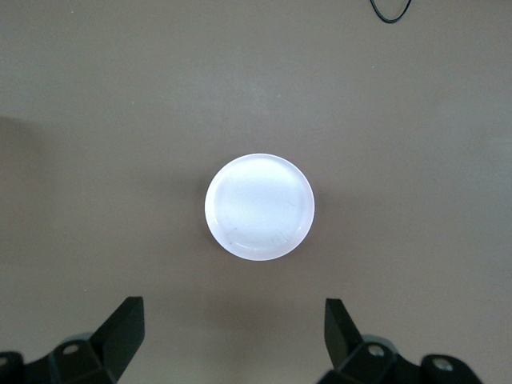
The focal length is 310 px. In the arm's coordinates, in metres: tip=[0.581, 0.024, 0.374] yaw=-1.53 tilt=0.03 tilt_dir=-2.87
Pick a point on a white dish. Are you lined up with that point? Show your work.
White dish: at (260, 200)
Where the gripper would land: (247, 196)
Gap right in the image ≈ 0.022 m
Gap up in the image ≈ -0.007 m
Image right, in the arm's axes = (cos(yaw), sin(yaw)) = (cos(-1.53), sin(-1.53)) = (0.041, -0.999)
Image up, in the arm's axes = (-sin(yaw), cos(yaw)) = (0.999, 0.041)
Move = gap right × image right + gap up × image up = 0.022 × (0.041, -0.999) + (-0.007) × (0.999, 0.041) = (-0.006, -0.022) m
New position = tip + move = (0.581, 0.024) + (-0.006, -0.022) = (0.575, 0.002) m
Distance to move = √((-0.006)² + (-0.022)²) = 0.023 m
Lined up (within 0.02 m)? 0.023 ≥ 0.02, so no
